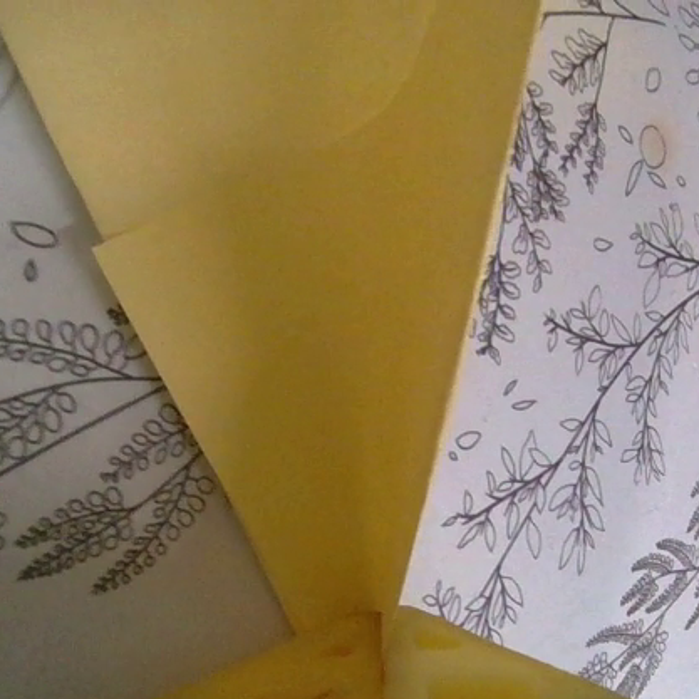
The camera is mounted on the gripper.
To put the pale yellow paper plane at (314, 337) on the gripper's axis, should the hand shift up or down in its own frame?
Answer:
Up.
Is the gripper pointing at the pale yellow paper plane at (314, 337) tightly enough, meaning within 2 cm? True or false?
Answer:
False.
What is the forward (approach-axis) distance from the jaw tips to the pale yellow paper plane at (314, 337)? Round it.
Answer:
0.01 m.
